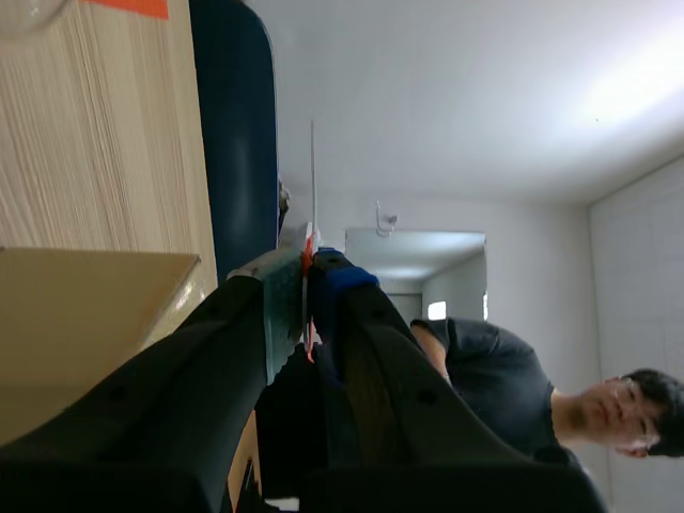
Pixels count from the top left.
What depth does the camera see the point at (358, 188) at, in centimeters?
260.7
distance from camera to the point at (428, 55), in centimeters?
140.7
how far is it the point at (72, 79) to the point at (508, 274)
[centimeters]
267.7
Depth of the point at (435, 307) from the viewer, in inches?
127.6
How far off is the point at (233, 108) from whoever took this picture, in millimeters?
546
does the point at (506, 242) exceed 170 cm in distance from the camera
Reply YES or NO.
YES.
